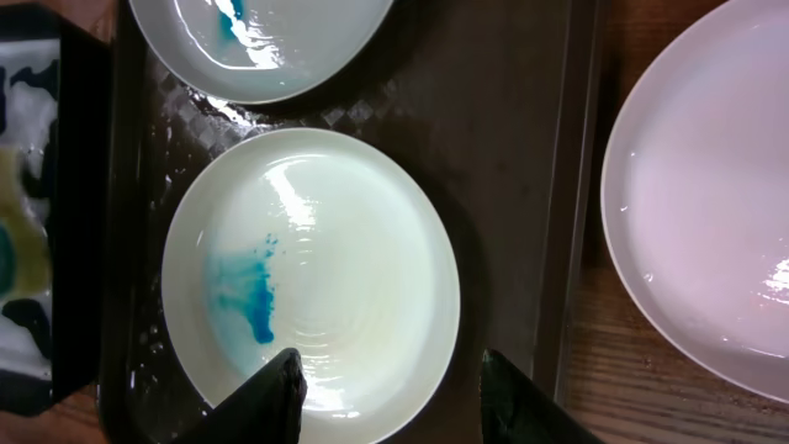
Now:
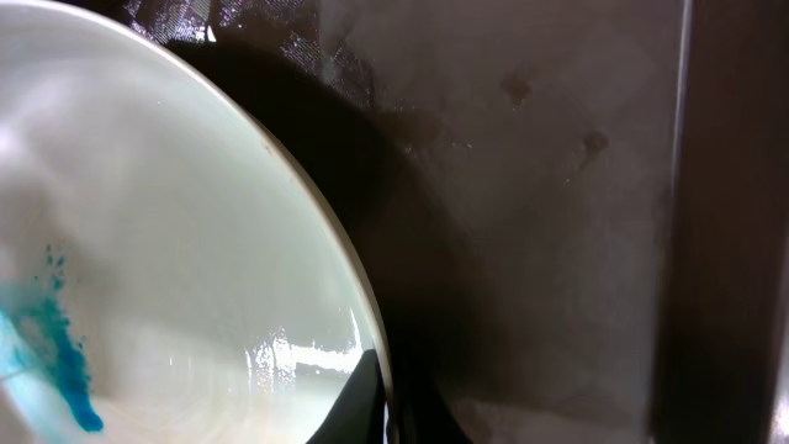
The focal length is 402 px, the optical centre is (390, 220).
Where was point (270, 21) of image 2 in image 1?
[407, 125]
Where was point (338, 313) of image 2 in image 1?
[415, 247]
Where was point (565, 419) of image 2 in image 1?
[505, 303]
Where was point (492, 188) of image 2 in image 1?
[487, 202]
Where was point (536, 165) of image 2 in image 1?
[504, 195]
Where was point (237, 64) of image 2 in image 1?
[389, 138]
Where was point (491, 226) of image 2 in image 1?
[485, 216]
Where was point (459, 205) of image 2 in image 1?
[473, 207]
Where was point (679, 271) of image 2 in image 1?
[551, 240]
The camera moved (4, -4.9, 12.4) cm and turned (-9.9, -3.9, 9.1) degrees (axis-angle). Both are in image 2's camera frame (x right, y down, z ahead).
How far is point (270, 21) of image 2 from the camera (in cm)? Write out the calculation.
Match in image 1: (407, 125)
Lens distortion: small
With the camera's turn undone = (407, 125) rotated by (9.9, 3.9, -9.1) degrees = (414, 44)
Disparity in x = 414 − 270 = 144 px
Pixels from centre = 414 − 390 = 24 px
Depth = (focal length × move right − pixels from centre × move ahead) ÷ disparity = (402 × 4 − 24 × 12.4) ÷ 144 = (1608 − 297.6) ÷ 144 = 1310.4 ÷ 144 = 9.1 cm
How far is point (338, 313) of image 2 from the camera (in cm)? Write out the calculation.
Match in image 1: (415, 247)
Lens distortion: small
With the camera's turn undone = (415, 247) rotated by (9.9, 3.9, -9.1) degrees = (441, 171)
Disparity in y = 171 − 313 = -142 px
Pixels from centre = 171 − 220 = -49 px
Depth = (focal length × move down − pixels from centre × move ahead) ÷ disparity = (402 × (-4.9) − (-49) × 12.4) ÷ (-142) = (-1969.8 − (-607.6)) ÷ (-142) = -1362.2 ÷ (-142) = 9.6 cm
